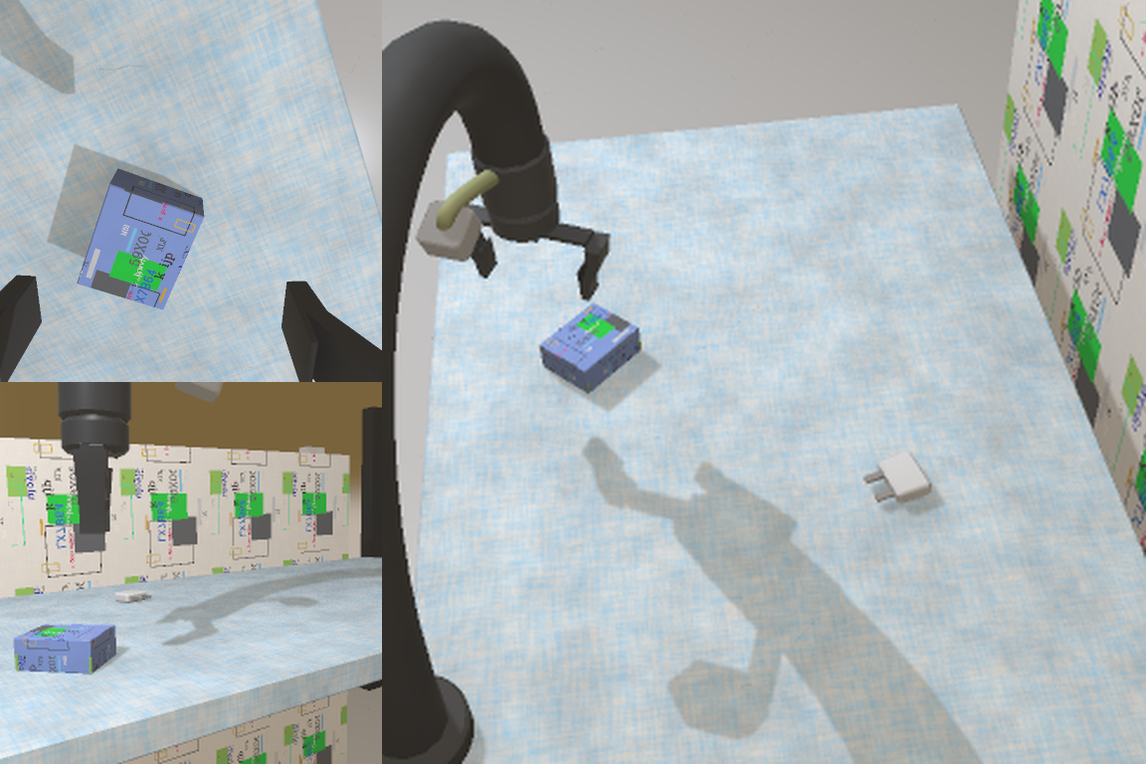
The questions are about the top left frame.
Query: left or right to line up w/ the box?
Result: left
Query: Checking: how far is the box from my camera right now?
Result: 23.7 centimetres
